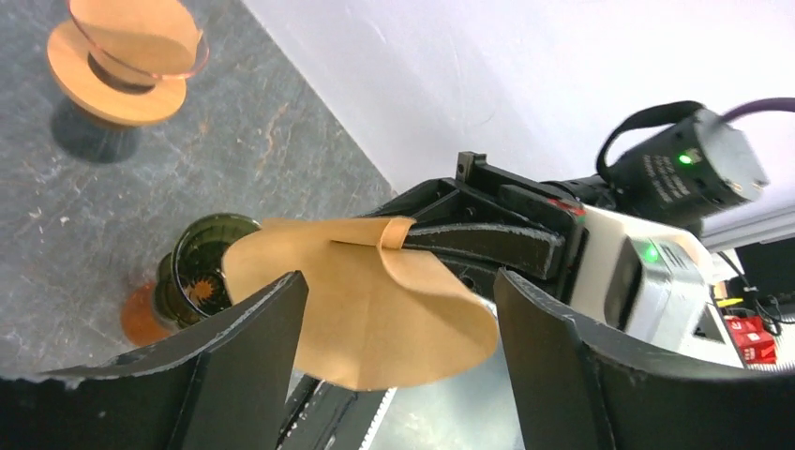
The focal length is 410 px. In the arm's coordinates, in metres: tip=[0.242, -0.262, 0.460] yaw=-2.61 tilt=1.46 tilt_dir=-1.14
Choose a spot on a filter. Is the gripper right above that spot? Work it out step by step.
Filter: pixel (375, 308)
Spot straight below the gripper: (319, 314)
Error right in the image: about 0.020 m
Error up in the image: about 0.003 m
Image right, in the arm's axes = (cos(yaw), sin(yaw)) = (cos(-2.61), sin(-2.61)) = (-0.862, -0.507)
Image up, in the arm's axes = (-sin(yaw), cos(yaw)) = (0.507, -0.862)
Move = error right * image right + error up * image up = 0.020 * (-0.862, -0.507) + 0.003 * (0.507, -0.862) = (-0.016, -0.013) m
Goal = tip + move = (0.242, -0.262) + (-0.016, -0.013) = (0.226, -0.275) m
Distance to move = sqrt((-0.016)^2 + (-0.013)^2) = 0.021 m
Lined up (within 0.02 m)? 0.021 >= 0.02, so no
